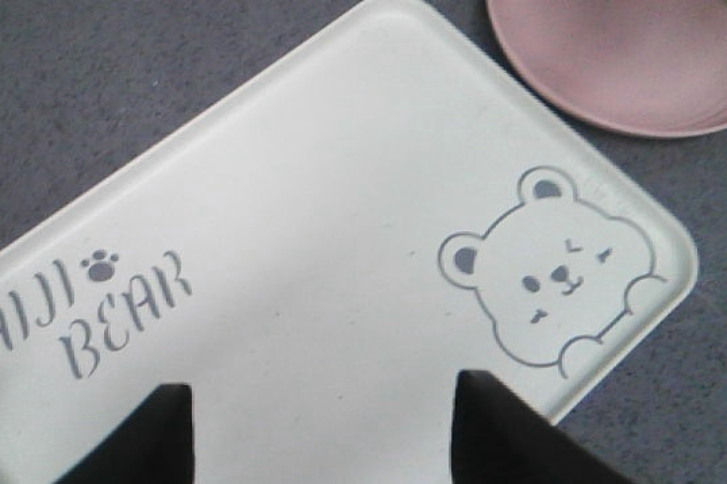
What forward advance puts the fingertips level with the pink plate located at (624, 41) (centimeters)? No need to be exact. 36 centimeters
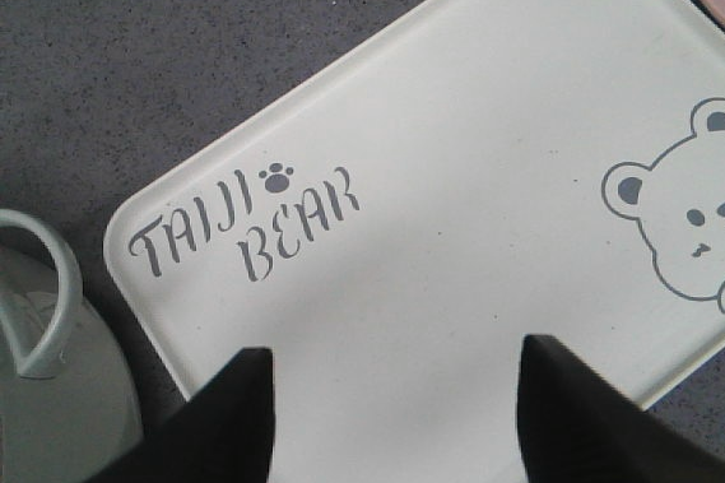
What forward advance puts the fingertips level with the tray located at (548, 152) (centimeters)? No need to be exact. 27 centimeters
